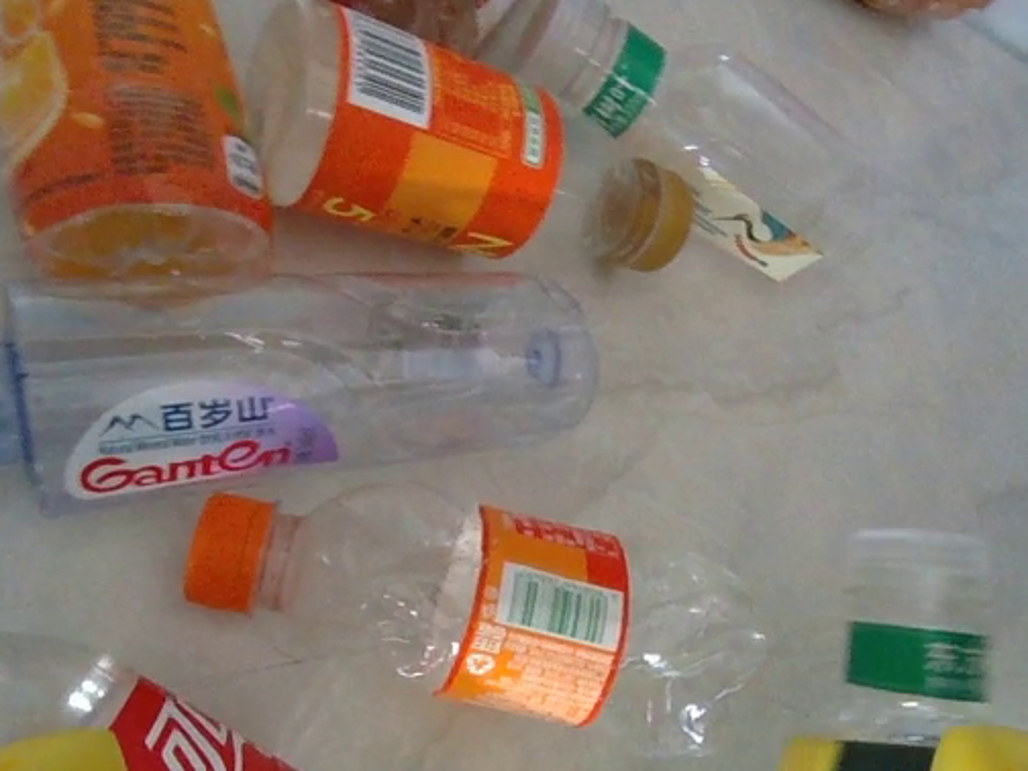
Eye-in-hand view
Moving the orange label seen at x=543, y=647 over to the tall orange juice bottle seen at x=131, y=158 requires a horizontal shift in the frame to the left.
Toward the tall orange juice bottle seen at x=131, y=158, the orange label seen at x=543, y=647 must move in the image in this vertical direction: up.
